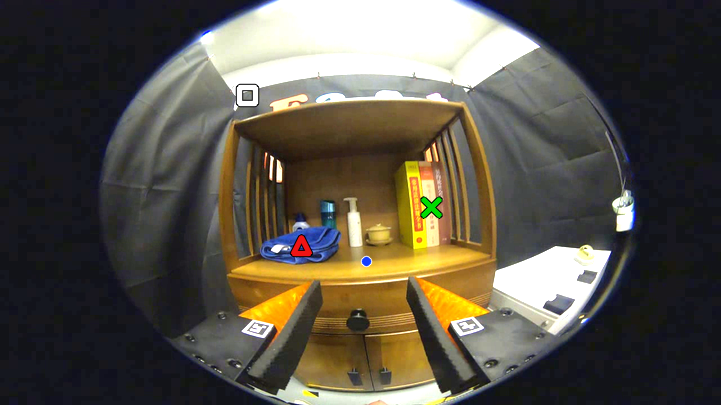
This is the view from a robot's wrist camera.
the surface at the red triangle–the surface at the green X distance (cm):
40.6
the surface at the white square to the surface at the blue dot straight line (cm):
211.0
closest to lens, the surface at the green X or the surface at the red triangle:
surface at the red triangle
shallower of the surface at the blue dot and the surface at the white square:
surface at the blue dot
